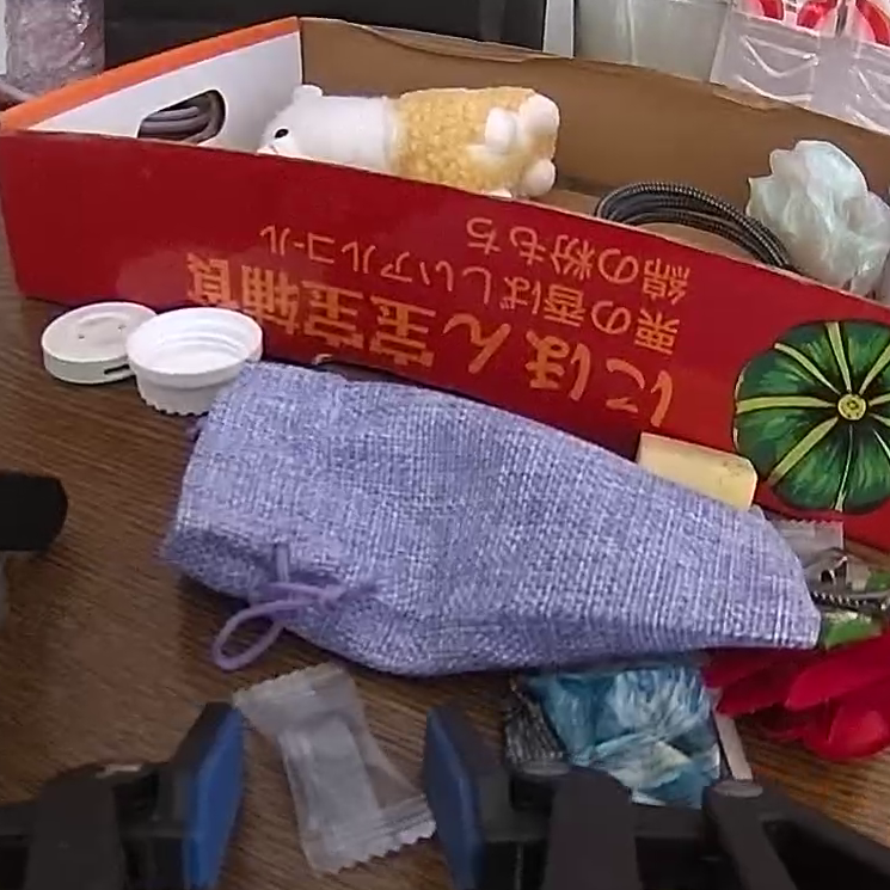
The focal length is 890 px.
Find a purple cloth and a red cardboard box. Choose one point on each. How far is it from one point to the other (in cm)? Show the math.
Purple cloth: pixel (413, 528), depth ≈ 19.1 cm
Red cardboard box: pixel (600, 329), depth ≈ 21.7 cm
Difference across the image ≈ 7.2 cm
Depth difference = 21.7 − 19.1 = 2.6 cm
Distance = √(difference across the image² + depth difference²) = √(7.2² + 2.6²) = 7.7 cm
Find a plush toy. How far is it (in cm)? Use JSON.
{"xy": [480, 140], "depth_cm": 32.2}
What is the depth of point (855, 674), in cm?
13.8
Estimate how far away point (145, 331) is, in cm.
26.4
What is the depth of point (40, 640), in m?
0.191
